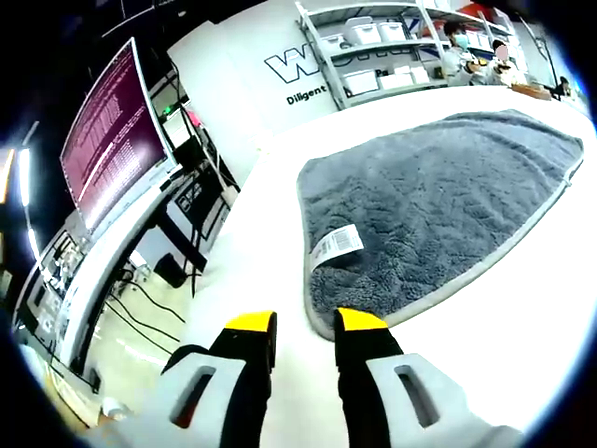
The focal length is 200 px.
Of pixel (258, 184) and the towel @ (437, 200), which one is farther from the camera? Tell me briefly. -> Pixel (258, 184).
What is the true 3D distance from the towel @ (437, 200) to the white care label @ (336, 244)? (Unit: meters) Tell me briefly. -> About 0.115 m apart.
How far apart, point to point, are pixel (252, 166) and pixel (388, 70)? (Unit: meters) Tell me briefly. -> Roughly 2.397 m in a straight line.
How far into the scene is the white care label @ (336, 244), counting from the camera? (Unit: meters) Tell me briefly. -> The white care label @ (336, 244) sits about 0.168 m away.
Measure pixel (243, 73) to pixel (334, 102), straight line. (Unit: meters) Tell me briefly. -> Just about 1.257 m.
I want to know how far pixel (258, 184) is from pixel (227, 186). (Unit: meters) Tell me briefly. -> Roughly 2.330 m in a straight line.
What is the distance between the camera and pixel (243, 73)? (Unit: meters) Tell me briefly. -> 1.906 m.
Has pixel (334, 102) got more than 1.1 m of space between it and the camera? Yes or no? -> Yes
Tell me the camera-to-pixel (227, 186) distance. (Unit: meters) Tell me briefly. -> It's about 2.533 m away.
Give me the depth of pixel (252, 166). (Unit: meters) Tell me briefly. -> Close to 2.579 m.
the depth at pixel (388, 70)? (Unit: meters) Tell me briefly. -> Estimated at 1.917 m.
